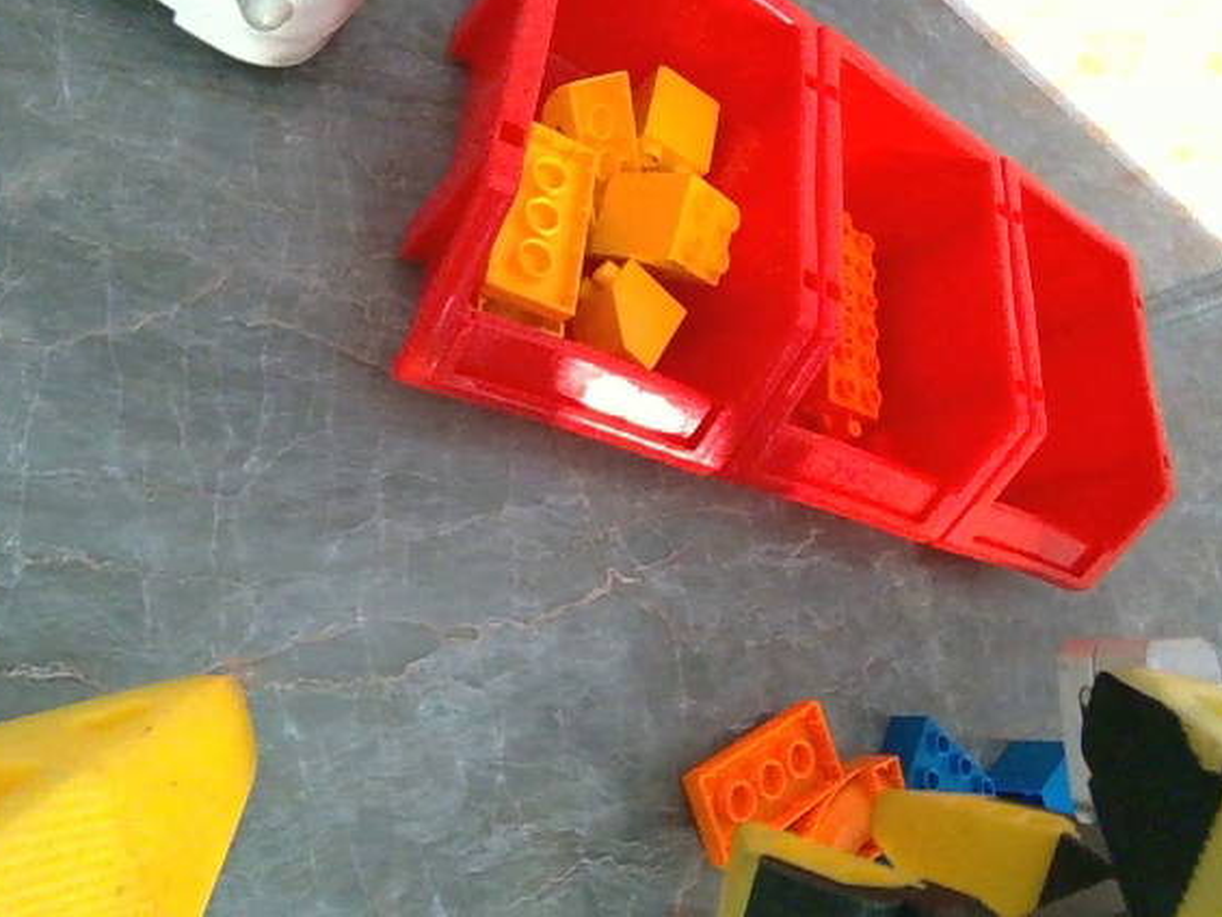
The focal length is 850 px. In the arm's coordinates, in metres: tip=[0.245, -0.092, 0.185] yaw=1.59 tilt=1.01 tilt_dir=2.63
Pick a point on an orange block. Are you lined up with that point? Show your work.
Orange block: pixel (779, 766)
Spot straight below the gripper: (260, 722)
Error right in the picture ≈ 0.175 m
Error up in the picture ≈ -0.015 m
Picture right, in the arm's axes = (cos(yaw), sin(yaw)) = (cos(1.59), sin(1.59)) = (-0.019, 1.000)
Picture up, in the arm's axes = (-sin(yaw), cos(yaw)) = (-1.000, -0.019)
Move = error right × picture right + error up × picture up = 0.175 × (-0.019, 1.000) + (-0.015) × (-1.000, -0.019) = (0.012, 0.175) m
Goal = tip + move = (0.245, -0.092) + (0.012, 0.175) = (0.257, 0.083) m
Distance to move = √(0.012² + 0.175²) = 0.175 m
Lined up (within 0.02 m)? 0.175 ≥ 0.02, so no
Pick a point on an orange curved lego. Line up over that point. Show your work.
Orange curved lego: pixel (539, 247)
Spot straight below the gripper: (260, 722)
Error right in the picture ≈ 0.055 m
Error up in the picture ≈ 0.144 m
Picture right, in the arm's axes = (cos(yaw), sin(yaw)) = (cos(1.59), sin(1.59)) = (-0.019, 1.000)
Picture up, in the arm's axes = (-sin(yaw), cos(yaw)) = (-1.000, -0.019)
Move = error right × picture right + error up × picture up = 0.055 × (-0.019, 1.000) + 0.144 × (-1.000, -0.019) = (-0.145, 0.052) m
Goal = tip + move = (0.245, -0.092) + (-0.145, 0.052) = (0.100, -0.040) m
Distance to move = √((-0.145)² + 0.052²) = 0.154 m
Lined up to begin with (within 0.02 m)? 0.154 ≥ 0.02, so no
